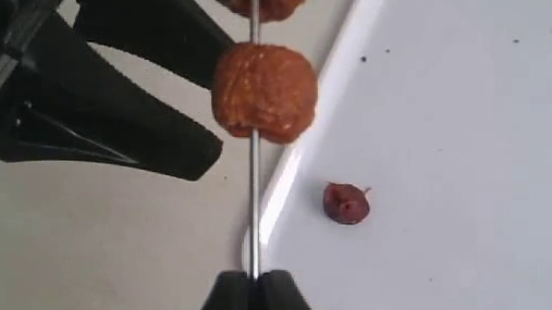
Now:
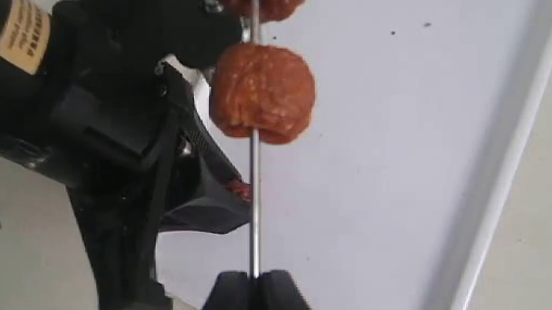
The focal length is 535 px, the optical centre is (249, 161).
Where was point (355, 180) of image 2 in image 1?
[481, 197]
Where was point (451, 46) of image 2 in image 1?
out of view
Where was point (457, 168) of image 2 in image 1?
out of view
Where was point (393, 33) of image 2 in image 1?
[520, 42]
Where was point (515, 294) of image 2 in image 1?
out of view
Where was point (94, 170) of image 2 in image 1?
moved
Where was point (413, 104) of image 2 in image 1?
[545, 117]
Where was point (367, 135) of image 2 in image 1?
[494, 150]
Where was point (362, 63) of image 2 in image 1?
[485, 75]
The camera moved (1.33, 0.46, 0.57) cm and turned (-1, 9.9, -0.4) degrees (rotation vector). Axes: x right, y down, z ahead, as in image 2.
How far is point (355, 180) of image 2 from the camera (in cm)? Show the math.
Same point in image 1: (481, 197)
Lens distortion: small
With the camera's turn undone = (481, 197) rotated by (1, -9.9, 0.4) degrees = (377, 187)
Shift in x = 377 - 355 = 22 px
Pixels from centre = 377 - 249 = 128 px
Depth = (focal length * move right - pixels from centre * move ahead) / shift = (535 * 1.33 - 128 * 0.57) / 22 = (711.55 - 72.96) / 22 = 638.59 / 22 = 29.0 cm
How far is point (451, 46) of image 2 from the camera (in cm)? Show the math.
Same point in image 1: out of view, so can't triangulate
Estimated depth ~ 30.3 cm
